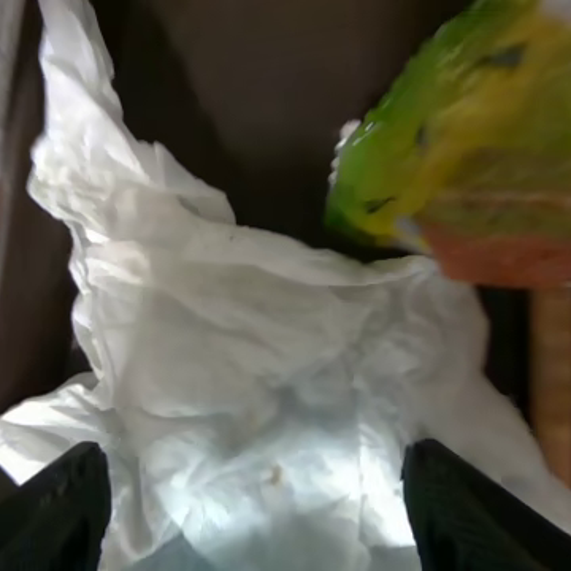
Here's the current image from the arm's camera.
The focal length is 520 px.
[request] If a crop mistakenly cut the yellow-green wrapper at column 549, row 143 out of the photo, which half was kept, right or left?
[reply] left
[request] From the camera's view, to sweep the yellow-green wrapper at column 549, row 143 away from the gripper, do you sweep to the right?
[reply] yes
